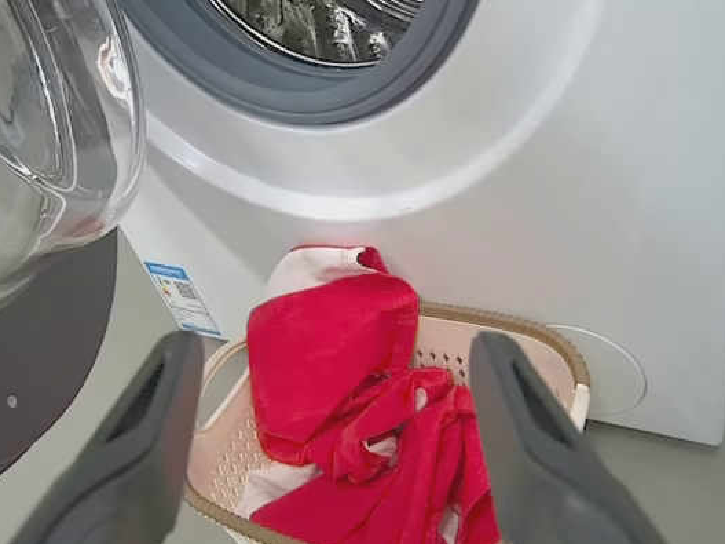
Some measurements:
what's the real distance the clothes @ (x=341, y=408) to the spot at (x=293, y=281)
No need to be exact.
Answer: 0.12m
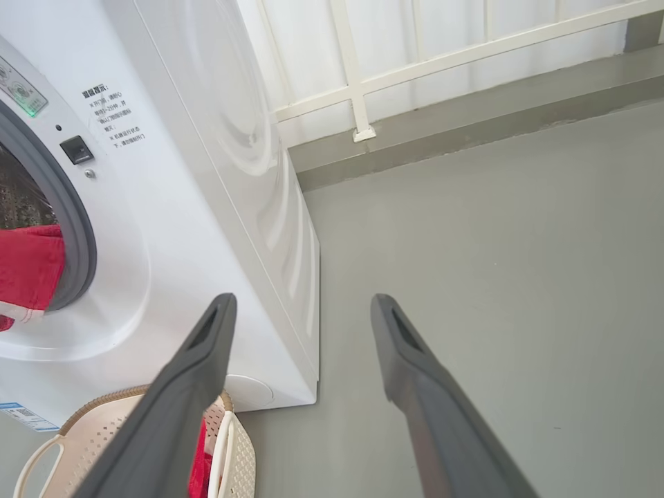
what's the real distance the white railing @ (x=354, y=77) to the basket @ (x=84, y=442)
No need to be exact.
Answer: 1.07m
